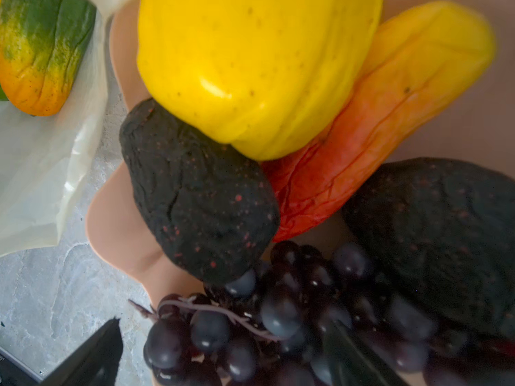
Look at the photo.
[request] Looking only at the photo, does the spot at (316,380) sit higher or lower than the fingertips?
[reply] Lower.
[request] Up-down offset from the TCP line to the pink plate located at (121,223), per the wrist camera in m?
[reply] 0.015 metres up.
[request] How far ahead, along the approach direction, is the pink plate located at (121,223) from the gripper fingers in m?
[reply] 0.055 metres.
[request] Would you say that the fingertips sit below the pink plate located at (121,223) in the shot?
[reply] Yes.
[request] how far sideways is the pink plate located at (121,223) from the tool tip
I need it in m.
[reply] 0.058 metres to the left.
